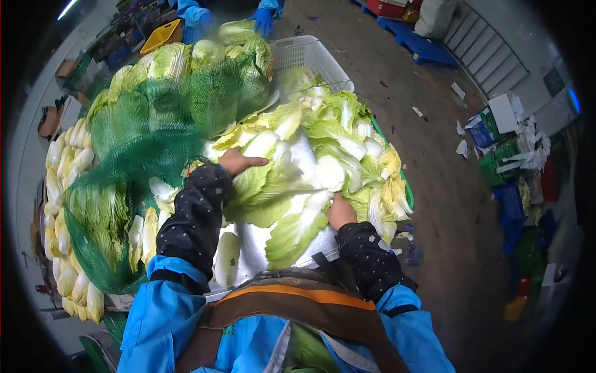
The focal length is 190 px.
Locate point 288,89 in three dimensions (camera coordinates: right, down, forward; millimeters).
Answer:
(-81, -651, 1229)

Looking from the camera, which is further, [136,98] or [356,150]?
[356,150]

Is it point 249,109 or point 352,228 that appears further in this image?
point 249,109

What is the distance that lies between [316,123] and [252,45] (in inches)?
15.02

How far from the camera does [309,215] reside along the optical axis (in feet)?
1.71

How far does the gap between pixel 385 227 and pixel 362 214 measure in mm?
106

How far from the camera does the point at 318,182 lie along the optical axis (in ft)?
1.78

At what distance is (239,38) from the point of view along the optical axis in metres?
0.63

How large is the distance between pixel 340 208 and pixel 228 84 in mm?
447

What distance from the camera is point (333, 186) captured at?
526 mm

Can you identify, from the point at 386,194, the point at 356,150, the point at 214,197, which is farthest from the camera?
the point at 386,194

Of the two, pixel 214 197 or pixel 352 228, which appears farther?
pixel 352 228

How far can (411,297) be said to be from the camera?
24.8 centimetres

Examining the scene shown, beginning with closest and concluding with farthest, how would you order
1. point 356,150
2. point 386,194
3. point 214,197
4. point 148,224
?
point 214,197, point 148,224, point 356,150, point 386,194

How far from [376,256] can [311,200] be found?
9.79 inches

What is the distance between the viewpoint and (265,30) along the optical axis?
2.034 feet

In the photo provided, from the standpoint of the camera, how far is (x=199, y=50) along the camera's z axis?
56.9 centimetres

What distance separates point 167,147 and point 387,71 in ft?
7.66

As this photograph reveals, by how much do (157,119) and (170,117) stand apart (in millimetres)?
43

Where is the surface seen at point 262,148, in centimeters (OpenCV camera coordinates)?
(-9.0, -8.4, 45.5)

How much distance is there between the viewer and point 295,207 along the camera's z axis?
0.53 metres

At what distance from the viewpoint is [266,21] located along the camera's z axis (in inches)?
23.85

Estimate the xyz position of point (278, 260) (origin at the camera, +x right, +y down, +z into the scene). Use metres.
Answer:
(-0.056, 0.203, 0.469)
